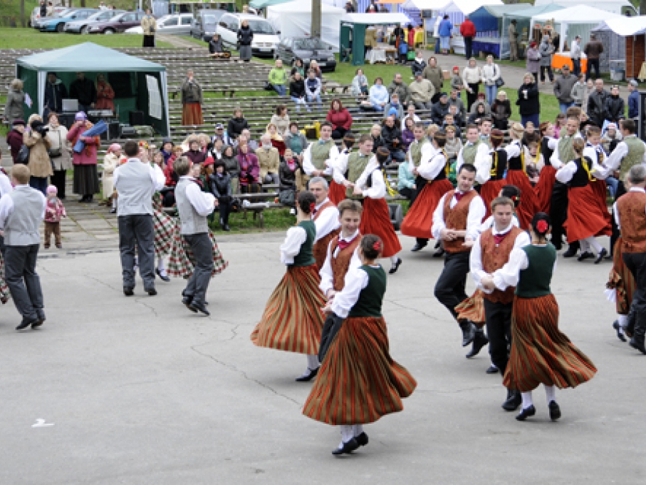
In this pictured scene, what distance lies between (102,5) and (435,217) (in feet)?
145

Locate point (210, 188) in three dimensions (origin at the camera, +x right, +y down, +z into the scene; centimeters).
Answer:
(-179, -85, 1655)

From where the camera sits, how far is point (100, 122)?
60.2 feet

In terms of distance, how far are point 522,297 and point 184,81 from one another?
17.8 meters

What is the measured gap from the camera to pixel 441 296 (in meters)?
9.65

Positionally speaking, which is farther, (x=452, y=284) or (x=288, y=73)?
(x=288, y=73)

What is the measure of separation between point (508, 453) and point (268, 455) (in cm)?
161

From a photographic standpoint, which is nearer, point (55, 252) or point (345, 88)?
point (55, 252)

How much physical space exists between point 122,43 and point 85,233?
24.4 meters

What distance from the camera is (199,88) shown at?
79.6ft

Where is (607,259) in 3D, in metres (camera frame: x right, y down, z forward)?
(3.94, 0.24, 14.40)

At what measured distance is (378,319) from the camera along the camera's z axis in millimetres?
6985

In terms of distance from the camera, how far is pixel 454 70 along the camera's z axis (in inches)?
1059

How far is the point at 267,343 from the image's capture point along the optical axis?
28.4ft

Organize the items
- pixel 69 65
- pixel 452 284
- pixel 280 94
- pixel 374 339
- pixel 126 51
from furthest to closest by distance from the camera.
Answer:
1. pixel 126 51
2. pixel 280 94
3. pixel 69 65
4. pixel 452 284
5. pixel 374 339

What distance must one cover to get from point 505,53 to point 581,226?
27797 mm

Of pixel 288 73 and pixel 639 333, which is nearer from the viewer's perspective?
pixel 639 333

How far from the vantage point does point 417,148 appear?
48.9 ft

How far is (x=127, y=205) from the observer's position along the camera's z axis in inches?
474

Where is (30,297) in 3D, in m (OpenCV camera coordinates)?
(-3.02, 0.57, 10.79)

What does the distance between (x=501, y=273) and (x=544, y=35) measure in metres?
27.0

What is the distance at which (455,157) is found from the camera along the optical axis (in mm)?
17369

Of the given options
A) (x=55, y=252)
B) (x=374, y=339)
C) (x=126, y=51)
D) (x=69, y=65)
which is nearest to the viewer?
(x=374, y=339)
